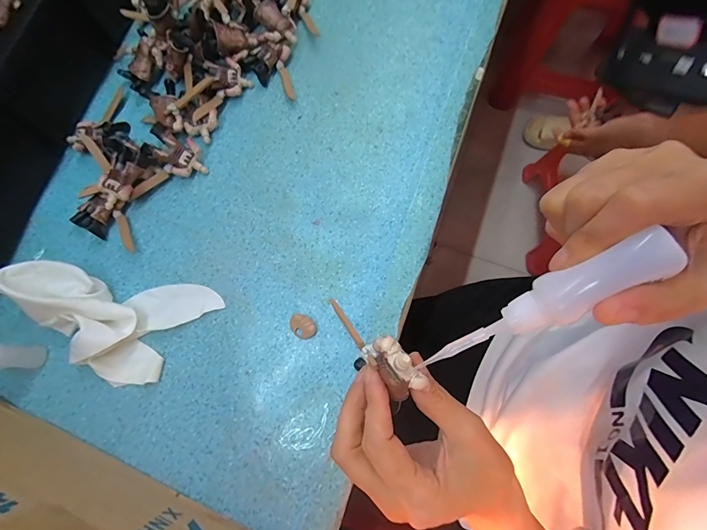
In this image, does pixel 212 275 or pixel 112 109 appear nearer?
pixel 212 275

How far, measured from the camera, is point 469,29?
395 millimetres

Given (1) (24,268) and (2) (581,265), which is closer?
(2) (581,265)

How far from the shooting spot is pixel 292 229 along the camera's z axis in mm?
347

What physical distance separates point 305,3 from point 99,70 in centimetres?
24.4

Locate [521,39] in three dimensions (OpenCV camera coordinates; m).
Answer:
(0.566, -0.759, 1.212)

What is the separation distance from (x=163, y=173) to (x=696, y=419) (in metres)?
0.455

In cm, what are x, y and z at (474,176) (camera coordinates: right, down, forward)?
(37.3, -27.4, 110.6)

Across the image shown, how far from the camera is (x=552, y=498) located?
35.0 cm

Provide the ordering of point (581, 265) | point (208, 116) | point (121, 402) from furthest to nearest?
1. point (208, 116)
2. point (121, 402)
3. point (581, 265)

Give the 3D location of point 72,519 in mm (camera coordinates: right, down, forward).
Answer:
(-170, 154, 218)

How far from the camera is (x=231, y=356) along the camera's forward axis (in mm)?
319

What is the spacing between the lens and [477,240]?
3.579 feet

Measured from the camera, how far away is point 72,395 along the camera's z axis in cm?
32.0

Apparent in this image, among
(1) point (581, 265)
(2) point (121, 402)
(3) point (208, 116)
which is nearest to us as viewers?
(1) point (581, 265)

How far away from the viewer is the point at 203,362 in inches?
12.66

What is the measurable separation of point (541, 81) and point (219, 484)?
124.8 cm

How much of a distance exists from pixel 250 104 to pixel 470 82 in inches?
9.23

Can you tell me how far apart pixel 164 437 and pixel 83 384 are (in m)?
0.091

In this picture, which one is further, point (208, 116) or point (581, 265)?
point (208, 116)

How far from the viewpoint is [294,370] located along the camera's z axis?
1.029 feet

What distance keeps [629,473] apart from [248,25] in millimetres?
523

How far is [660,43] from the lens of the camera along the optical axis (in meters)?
0.314
